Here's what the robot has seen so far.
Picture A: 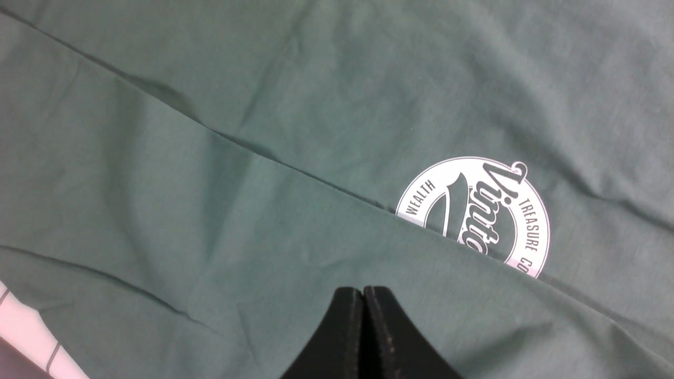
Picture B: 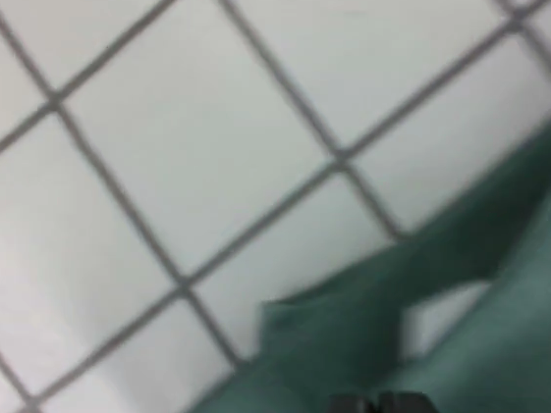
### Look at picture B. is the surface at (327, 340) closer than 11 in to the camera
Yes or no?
Yes.

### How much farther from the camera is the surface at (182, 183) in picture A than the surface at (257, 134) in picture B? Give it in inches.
4.5

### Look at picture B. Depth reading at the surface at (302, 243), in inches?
6.6

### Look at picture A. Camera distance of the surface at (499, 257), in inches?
10.1

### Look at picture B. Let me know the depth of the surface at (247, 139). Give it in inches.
6.8

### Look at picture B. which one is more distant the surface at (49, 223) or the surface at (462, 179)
surface at (49, 223)

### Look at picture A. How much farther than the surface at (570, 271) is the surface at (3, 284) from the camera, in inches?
1.8

